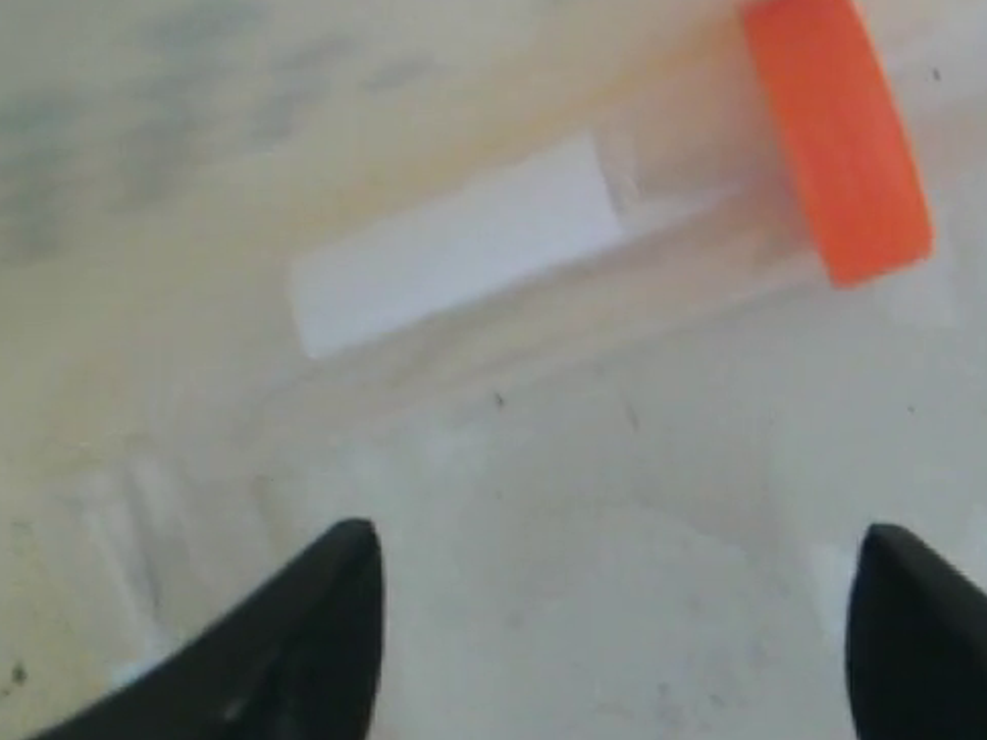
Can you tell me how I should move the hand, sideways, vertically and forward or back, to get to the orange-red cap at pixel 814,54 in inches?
0.8 to the right, 2.4 up and 0.5 forward

